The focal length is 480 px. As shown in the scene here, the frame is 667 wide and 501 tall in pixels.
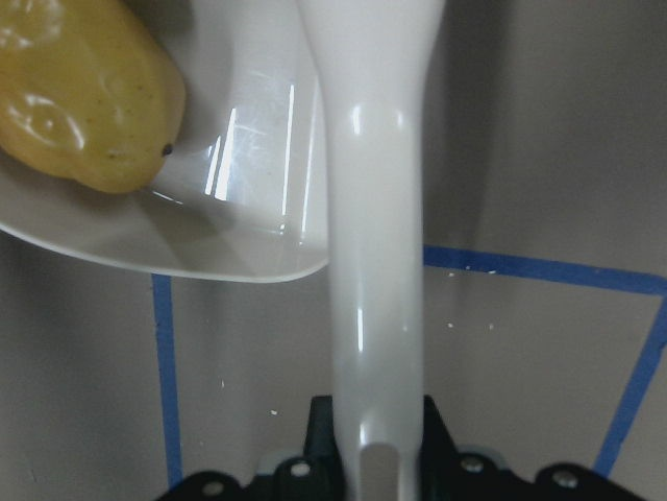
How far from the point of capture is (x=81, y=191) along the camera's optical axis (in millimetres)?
198

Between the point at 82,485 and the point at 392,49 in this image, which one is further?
the point at 82,485

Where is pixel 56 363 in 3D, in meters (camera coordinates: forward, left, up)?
(0.278, 0.160, -0.064)

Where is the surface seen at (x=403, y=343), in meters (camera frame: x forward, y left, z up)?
(0.119, -0.017, -0.023)

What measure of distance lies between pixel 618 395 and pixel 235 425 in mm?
203

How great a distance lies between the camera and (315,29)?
0.114m

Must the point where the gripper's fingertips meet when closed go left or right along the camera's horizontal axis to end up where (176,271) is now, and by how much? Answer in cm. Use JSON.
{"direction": "left", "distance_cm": 7.5}

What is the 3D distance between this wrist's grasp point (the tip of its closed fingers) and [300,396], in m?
0.109

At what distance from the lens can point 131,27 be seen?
168 millimetres

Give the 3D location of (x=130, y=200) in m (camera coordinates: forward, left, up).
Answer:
(0.212, 0.089, 0.022)

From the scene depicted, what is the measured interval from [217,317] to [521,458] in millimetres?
179

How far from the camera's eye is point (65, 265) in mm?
251

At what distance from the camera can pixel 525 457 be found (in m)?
0.259

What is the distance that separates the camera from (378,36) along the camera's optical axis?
10.8 cm

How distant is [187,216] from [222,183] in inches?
0.87

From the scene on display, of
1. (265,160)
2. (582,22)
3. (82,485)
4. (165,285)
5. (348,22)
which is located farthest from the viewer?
(82,485)

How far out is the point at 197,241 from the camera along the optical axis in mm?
211

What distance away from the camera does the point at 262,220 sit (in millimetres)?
222

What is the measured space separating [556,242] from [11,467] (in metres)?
0.363

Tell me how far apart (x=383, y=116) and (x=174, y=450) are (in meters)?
0.260

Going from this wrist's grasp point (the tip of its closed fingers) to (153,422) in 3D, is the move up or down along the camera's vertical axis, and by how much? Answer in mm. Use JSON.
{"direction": "down", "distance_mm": 43}

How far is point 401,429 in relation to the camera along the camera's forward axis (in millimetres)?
120

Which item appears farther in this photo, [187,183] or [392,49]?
[187,183]

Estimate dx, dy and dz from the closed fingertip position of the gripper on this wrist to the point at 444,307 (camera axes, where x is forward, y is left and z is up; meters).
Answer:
(0.070, -0.040, 0.032)

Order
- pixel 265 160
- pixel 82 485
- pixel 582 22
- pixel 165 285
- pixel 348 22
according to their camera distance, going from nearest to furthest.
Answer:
1. pixel 348 22
2. pixel 582 22
3. pixel 265 160
4. pixel 165 285
5. pixel 82 485

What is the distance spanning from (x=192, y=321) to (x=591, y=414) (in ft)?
0.686

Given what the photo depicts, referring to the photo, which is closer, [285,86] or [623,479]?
[285,86]
